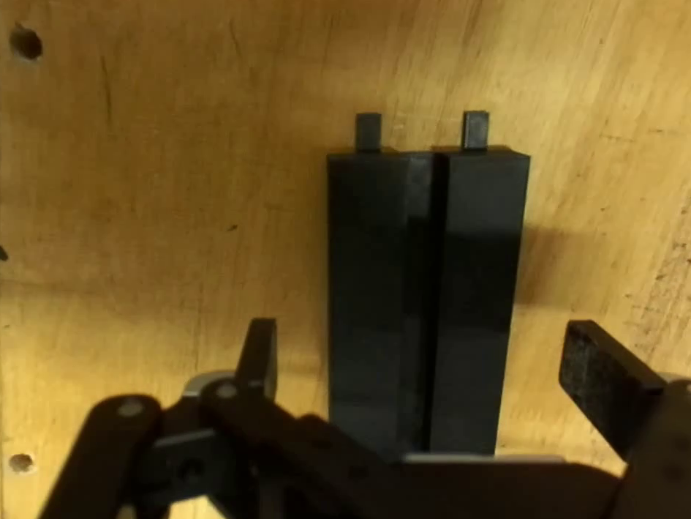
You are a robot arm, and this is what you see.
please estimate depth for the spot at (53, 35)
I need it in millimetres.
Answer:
160 millimetres
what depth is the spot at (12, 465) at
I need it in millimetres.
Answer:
210 millimetres
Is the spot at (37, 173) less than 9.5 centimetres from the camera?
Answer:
No
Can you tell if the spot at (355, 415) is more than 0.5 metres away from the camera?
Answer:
No
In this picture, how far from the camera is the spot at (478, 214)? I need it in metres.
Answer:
0.183 metres
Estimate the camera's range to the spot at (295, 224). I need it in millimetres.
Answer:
187 millimetres
